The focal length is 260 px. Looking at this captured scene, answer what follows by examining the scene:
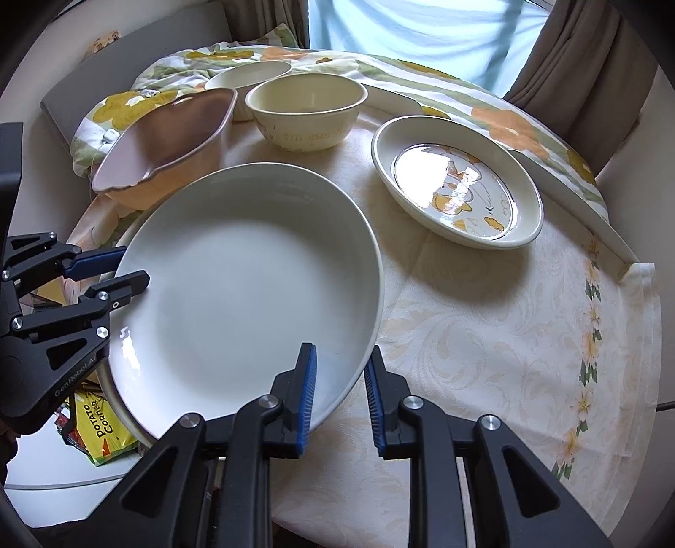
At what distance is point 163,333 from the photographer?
13.6cm

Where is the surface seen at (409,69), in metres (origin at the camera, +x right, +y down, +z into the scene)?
(0.277, -0.850, 0.717)

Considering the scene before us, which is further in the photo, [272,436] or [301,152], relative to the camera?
[301,152]

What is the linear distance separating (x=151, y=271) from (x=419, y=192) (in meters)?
0.224

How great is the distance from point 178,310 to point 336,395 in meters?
0.113

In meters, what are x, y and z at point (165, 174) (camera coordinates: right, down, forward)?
(-0.128, -0.083, 0.147)

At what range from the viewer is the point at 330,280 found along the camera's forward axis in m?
0.148

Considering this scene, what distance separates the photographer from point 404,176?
219 mm

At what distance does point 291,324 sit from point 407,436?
0.094 meters

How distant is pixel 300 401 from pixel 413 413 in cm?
3.7

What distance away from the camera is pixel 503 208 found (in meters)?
0.212

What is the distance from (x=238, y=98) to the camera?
0.227 metres

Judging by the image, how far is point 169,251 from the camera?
155 mm

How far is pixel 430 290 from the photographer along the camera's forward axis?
176 mm

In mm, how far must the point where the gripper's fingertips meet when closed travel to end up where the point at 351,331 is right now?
15

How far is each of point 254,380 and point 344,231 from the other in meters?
0.099

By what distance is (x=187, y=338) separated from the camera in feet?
0.454

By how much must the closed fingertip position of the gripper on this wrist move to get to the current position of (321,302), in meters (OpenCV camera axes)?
(-0.011, -0.028, 0.016)

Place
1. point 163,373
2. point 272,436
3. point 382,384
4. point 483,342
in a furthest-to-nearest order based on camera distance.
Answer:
point 483,342
point 163,373
point 382,384
point 272,436

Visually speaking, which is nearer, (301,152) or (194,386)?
(194,386)

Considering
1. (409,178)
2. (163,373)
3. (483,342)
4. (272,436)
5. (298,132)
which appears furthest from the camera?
(409,178)

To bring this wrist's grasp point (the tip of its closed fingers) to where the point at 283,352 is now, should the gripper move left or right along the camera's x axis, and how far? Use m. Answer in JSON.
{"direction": "left", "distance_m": 0.031}

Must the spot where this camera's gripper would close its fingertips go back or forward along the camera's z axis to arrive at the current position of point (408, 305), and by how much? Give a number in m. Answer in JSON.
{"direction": "forward", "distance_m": 0.041}

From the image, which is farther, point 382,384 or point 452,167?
point 452,167

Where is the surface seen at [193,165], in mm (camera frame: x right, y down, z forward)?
(-108, -91, 157)

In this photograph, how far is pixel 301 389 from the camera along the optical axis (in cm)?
8.5

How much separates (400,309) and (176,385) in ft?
0.490
